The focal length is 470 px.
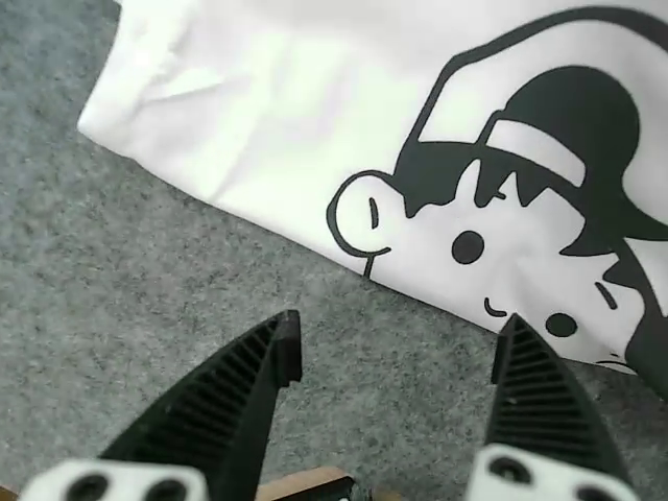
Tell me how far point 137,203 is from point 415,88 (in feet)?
0.321

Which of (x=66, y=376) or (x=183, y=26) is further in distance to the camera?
(x=66, y=376)

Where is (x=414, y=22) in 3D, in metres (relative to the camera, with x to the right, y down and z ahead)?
(0.027, -0.066, 0.141)

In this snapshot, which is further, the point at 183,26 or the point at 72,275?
the point at 72,275

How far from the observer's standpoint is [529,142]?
0.493 ft

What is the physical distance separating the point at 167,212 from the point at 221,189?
2.0 centimetres

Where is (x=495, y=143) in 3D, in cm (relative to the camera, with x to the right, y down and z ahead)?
(5.4, -3.3, 15.1)

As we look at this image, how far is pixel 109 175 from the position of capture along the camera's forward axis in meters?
0.157

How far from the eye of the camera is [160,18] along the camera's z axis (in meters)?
0.142

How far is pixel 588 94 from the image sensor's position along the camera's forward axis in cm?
14.6

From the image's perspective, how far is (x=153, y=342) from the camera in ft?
0.574

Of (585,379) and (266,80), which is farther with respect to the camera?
(585,379)

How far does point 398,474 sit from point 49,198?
16.6 cm

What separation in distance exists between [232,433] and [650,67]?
0.511ft

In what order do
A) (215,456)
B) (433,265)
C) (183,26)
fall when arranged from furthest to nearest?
(433,265) > (183,26) > (215,456)

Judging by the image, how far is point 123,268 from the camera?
0.167 meters

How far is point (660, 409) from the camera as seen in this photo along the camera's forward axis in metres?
0.181

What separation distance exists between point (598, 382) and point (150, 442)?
0.164 meters

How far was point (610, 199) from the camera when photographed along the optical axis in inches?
6.13

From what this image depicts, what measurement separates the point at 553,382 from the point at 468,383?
0.087 meters

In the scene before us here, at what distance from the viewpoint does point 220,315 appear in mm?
171

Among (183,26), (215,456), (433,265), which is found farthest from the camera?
(433,265)

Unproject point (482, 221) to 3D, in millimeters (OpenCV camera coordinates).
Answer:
(53, -8, 158)
